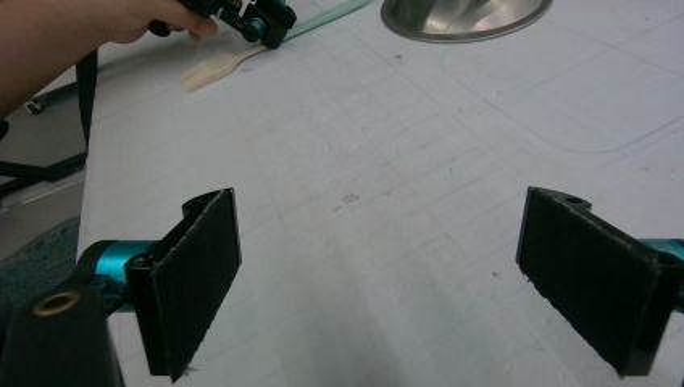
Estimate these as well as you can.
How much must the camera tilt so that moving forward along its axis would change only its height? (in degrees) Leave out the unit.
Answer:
41
